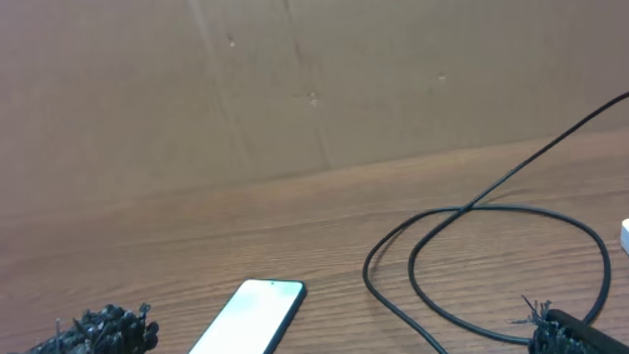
Q: How far away from the viewer does the surface at 592,219 sit? Answer in a sentence.
A: From where the picture was taken, the surface at 592,219 is about 38 centimeters away.
Q: Find the real distance, not the image one, between the surface at 592,219 and the surface at 623,215. Answer in a sentence.
A: As the crow flies, the surface at 592,219 to the surface at 623,215 is 3 centimeters.
Q: What distance is the surface at 256,54 from the camera at? Answer in a sentence.
A: The surface at 256,54 lies at roughly 61 centimeters from the camera.
Q: Looking at this photo, what's the depth of the surface at 623,215? Answer in a sentence.
A: Along the camera's viewing axis, the surface at 623,215 is 37 centimeters out.
Q: Can you measure the surface at 310,71 to the surface at 255,348? Answer in a sentence.
A: The surface at 310,71 and the surface at 255,348 are 40 centimeters apart.
Q: how far is the surface at 464,259 from the surface at 245,299 in real life
Answer in a sentence.
A: The straight-line distance between the surface at 245,299 and the surface at 464,259 is 22 centimeters.
Q: Looking at this photo, is the surface at 245,299 or the surface at 255,348 farther from where the picture was taken? Answer in a sentence.
A: Of the surface at 245,299 and the surface at 255,348, the one farther from the camera is the surface at 245,299.
Q: What's the camera depth reading for the surface at 310,71? Answer in a sentence.
A: In camera coordinates, the surface at 310,71 has a depth of 61 centimeters.
